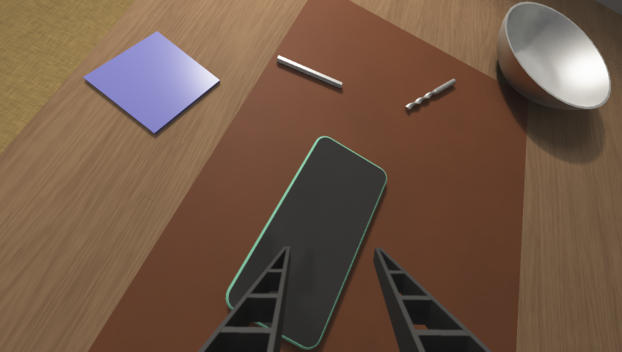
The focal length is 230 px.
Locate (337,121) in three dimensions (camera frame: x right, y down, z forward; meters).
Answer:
(0.026, -0.055, 0.233)

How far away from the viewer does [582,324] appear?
229 millimetres

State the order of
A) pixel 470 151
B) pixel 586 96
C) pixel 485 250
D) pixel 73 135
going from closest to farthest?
pixel 73 135
pixel 485 250
pixel 470 151
pixel 586 96

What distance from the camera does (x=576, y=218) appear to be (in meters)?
0.27

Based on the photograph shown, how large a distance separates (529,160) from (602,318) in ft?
0.57

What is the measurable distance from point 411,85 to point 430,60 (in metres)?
0.06

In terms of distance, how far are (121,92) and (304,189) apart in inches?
6.76

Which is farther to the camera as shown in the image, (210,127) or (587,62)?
(587,62)

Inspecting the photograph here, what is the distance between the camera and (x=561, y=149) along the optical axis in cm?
29.7

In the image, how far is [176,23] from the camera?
225 millimetres

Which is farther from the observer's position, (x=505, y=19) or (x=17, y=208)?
(x=505, y=19)

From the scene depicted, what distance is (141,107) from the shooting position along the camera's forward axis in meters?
0.19

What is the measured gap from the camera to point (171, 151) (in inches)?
7.47

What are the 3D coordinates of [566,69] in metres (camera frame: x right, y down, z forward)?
(0.359, -0.150, 0.325)

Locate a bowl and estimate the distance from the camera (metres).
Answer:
(551,59), 0.332 metres

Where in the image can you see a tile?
(153, 81)

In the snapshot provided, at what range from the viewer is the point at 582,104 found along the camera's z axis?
11.29 inches

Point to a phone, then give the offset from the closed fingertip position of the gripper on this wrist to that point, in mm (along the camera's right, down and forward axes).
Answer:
(315, 236), offset (-7, 9, 69)

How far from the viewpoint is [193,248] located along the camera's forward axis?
6.80 inches

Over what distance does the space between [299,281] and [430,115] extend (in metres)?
0.23
